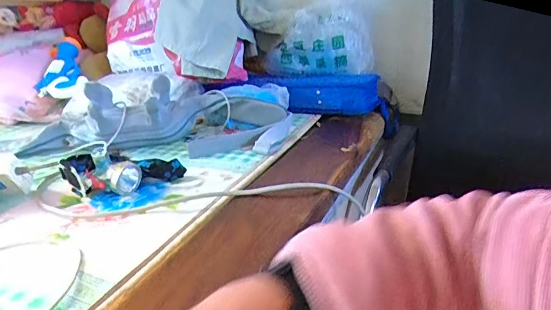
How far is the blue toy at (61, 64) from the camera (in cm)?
113.5
